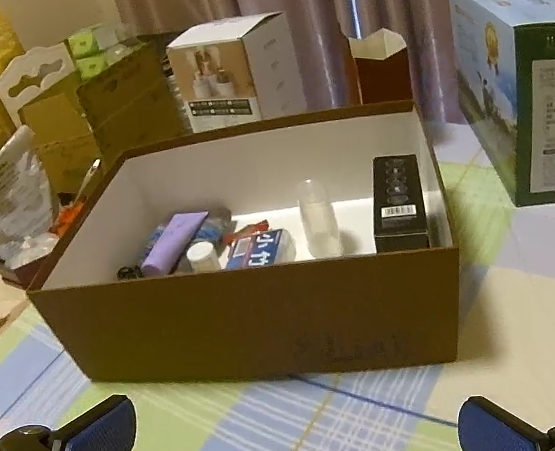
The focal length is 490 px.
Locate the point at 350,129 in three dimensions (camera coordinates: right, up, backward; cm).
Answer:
(7.6, 10.3, -51.7)

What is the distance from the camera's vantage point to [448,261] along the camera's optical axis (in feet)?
0.988

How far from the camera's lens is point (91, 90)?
1220 mm

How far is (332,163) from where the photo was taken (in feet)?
1.777

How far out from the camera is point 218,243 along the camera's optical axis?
1.798 feet

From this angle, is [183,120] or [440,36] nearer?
[440,36]

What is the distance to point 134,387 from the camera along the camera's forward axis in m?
0.423

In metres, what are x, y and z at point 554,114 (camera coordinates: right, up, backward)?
(0.268, 0.115, -0.424)

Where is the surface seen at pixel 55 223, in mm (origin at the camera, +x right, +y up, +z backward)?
(-590, 17, -1228)

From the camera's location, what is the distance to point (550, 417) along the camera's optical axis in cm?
29.7

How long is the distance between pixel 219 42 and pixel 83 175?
2.711ft

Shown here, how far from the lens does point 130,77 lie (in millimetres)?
1361

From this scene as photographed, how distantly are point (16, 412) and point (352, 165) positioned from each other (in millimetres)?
442

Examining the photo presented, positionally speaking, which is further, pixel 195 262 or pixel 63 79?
pixel 63 79

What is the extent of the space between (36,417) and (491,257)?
1.534 feet

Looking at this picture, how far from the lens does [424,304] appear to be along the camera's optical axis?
32.5 centimetres

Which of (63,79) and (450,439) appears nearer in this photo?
(450,439)

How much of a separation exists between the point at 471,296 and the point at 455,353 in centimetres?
7.5

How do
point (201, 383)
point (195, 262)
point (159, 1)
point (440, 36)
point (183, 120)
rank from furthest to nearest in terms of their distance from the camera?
point (159, 1) → point (183, 120) → point (440, 36) → point (195, 262) → point (201, 383)

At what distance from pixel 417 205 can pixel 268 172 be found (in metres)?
0.207

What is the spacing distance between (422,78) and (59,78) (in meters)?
1.189

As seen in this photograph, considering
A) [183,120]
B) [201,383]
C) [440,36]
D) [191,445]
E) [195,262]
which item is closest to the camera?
[191,445]

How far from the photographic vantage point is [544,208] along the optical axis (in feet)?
1.576
